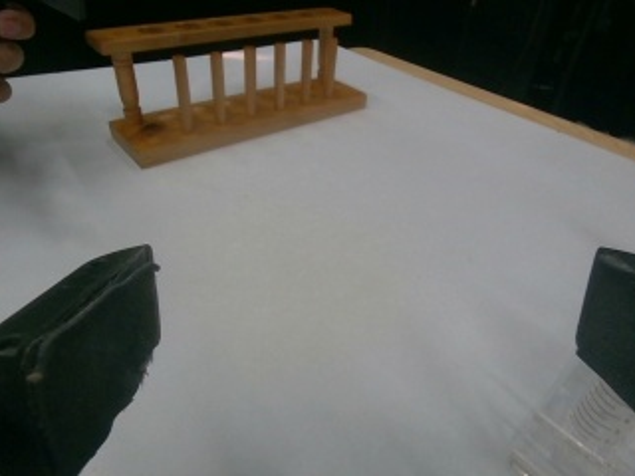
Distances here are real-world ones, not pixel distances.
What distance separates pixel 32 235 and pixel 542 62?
1717 mm

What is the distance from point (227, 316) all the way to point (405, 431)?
10.0cm

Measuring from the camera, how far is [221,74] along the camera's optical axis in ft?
1.115

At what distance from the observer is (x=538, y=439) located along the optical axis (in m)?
0.173

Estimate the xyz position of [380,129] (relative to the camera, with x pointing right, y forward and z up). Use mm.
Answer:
(60, 412, 104)

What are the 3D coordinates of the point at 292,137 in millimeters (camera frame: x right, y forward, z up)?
(-22, 387, 90)

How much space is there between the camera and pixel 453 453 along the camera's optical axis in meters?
0.167

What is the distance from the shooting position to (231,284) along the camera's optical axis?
9.29 inches

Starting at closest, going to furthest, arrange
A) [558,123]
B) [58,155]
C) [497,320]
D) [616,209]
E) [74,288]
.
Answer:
[74,288]
[497,320]
[616,209]
[58,155]
[558,123]

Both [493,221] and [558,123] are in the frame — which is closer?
[493,221]

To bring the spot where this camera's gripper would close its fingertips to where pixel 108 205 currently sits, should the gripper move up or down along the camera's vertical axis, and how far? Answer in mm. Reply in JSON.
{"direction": "up", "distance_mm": 28}

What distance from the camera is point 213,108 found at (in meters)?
0.393

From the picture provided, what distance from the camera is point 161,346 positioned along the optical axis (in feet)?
0.662

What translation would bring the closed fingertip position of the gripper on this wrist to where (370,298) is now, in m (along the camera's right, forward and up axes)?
(0.018, 0.120, -0.026)

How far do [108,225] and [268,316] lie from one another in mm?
130

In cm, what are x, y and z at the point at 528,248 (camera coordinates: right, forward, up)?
(13.6, 27.4, -0.7)

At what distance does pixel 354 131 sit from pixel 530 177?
0.158 metres

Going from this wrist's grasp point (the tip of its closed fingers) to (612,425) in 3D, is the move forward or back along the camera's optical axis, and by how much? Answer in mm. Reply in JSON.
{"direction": "forward", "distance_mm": 18}

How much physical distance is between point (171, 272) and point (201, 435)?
0.099 metres

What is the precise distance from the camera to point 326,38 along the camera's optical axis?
429mm

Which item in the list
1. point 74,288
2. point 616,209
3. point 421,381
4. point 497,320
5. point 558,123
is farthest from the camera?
point 558,123

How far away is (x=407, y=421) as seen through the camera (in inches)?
6.97

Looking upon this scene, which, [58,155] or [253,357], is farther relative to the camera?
[58,155]

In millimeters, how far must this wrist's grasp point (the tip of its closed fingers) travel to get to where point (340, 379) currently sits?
97

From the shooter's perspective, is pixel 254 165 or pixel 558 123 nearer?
pixel 254 165

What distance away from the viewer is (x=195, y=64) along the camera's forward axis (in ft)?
1.776

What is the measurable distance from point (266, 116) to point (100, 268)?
330mm
